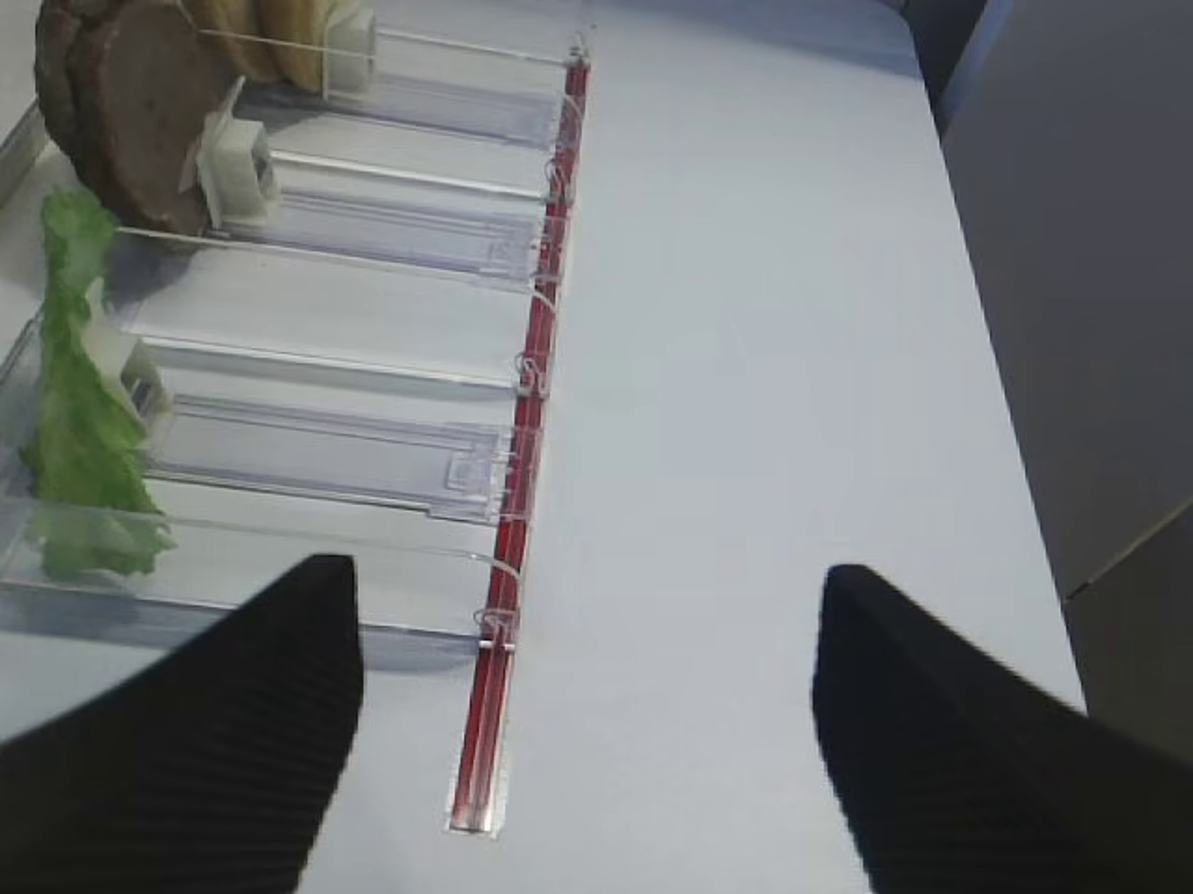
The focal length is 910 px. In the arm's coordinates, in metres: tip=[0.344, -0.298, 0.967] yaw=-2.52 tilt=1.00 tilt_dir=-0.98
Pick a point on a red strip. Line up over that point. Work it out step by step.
Red strip: at (532, 371)
Spot straight below the gripper: (564, 854)
Gap right in the picture ~ -0.016 m
Gap up in the picture ~ 0.176 m
Picture right, in the arm's axes = (cos(yaw), sin(yaw)) = (cos(-2.52), sin(-2.52)) = (-0.813, -0.582)
Picture up, in the arm's axes = (-sin(yaw), cos(yaw)) = (0.582, -0.813)
Move = gap right * picture right + gap up * picture up = -0.016 * (-0.813, -0.582) + 0.176 * (0.582, -0.813) = (0.115, -0.134) m
New position = tip + move = (0.344, -0.298) + (0.115, -0.134) = (0.459, -0.432) m
Length of the move = sqrt(0.115**2 + (-0.134)**2) = 0.177 m
Already lined up (within 0.02 m)? 0.177 >= 0.02, so no
